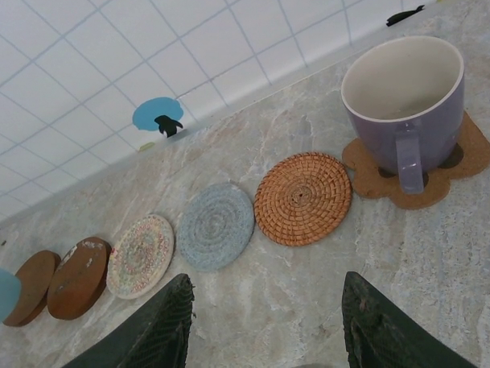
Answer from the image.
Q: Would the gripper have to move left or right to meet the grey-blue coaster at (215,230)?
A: Left
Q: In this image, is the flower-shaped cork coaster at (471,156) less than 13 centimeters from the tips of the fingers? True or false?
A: False
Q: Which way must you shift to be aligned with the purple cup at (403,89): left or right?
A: Right
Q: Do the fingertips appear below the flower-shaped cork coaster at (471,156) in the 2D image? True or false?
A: True
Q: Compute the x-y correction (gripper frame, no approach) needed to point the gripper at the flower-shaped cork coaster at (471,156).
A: 17.5 centimeters to the right, 2.9 centimeters down
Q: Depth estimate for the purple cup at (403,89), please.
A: Roughly 28.9 centimeters
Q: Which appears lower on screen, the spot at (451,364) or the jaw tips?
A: The spot at (451,364)
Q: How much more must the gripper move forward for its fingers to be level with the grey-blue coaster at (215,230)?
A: Roughly 22.3 centimeters
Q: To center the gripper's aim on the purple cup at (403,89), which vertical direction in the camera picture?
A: Up
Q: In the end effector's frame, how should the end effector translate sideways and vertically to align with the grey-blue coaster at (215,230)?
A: 5.6 centimeters to the left, 14.0 centimeters down
